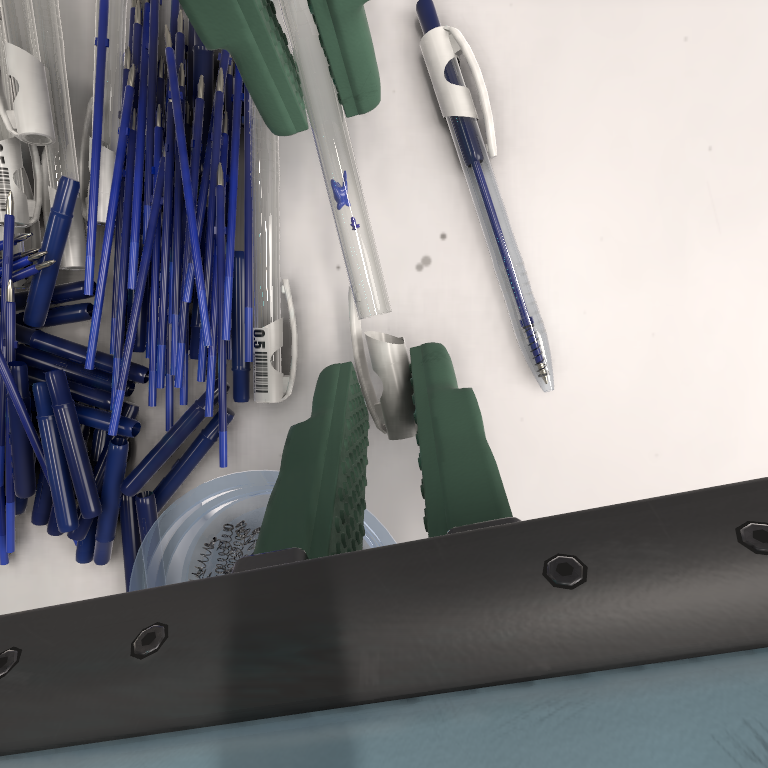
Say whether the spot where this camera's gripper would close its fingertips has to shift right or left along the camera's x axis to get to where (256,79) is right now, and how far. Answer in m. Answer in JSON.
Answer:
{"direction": "left", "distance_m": 0.031}

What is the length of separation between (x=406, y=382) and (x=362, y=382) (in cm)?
1.5

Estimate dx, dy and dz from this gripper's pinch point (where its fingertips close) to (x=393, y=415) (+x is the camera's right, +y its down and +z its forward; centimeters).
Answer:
(0.1, 1.0, -0.6)

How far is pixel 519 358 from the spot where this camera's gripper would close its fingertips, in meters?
0.06

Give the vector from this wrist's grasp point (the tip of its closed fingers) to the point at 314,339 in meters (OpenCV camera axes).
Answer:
(-0.028, -0.017, 0.042)

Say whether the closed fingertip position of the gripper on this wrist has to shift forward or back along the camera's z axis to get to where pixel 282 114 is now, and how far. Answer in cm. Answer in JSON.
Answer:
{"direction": "back", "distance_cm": 2.3}

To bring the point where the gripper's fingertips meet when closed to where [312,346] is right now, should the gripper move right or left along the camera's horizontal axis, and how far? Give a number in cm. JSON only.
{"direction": "left", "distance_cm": 2.9}

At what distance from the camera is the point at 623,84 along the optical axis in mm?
175

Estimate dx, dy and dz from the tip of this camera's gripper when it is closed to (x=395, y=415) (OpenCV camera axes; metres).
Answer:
(0.002, 0.010, -0.007)

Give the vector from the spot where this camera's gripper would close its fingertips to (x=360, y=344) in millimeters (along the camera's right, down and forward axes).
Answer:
(-8, -11, 0)

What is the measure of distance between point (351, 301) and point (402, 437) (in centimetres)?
4.3

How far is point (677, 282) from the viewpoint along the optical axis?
181mm

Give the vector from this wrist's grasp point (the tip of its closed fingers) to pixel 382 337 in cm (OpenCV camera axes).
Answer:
(-0.2, -1.4, 0.2)

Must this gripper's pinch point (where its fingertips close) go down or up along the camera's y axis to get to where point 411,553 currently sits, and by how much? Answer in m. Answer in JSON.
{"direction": "down", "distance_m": 0.022}

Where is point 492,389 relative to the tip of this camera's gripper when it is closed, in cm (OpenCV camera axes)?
(3.9, 0.3, 3.8)

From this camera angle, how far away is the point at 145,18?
0.18 meters

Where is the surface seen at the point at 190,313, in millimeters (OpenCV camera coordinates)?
(-76, -28, 198)

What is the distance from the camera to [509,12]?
176 mm

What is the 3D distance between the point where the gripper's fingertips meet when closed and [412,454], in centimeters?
5.2

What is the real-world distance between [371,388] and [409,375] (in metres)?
0.01
